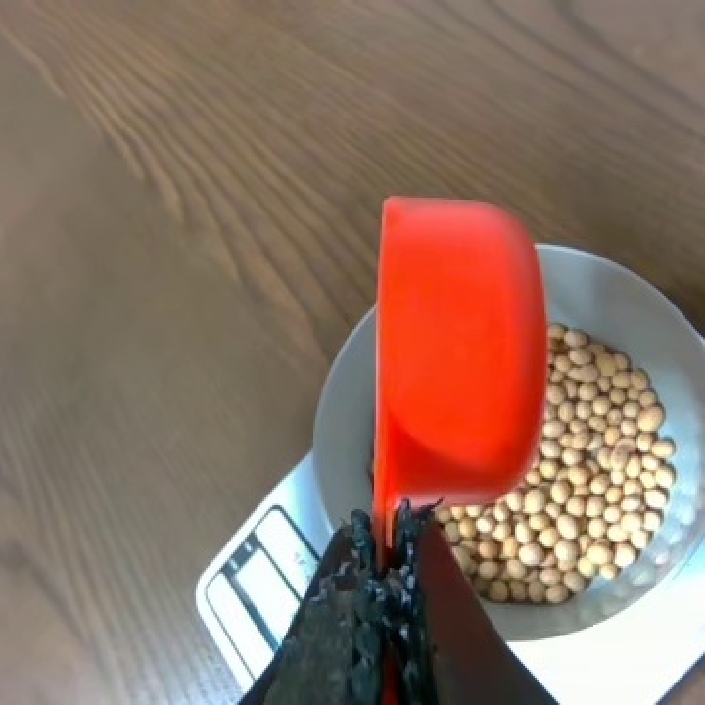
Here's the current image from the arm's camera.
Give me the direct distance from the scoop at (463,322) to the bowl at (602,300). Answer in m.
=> 0.111 meters
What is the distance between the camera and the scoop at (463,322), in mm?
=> 107 millimeters
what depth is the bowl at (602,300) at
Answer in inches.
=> 7.9 inches
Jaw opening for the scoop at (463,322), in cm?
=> 2.9 centimeters
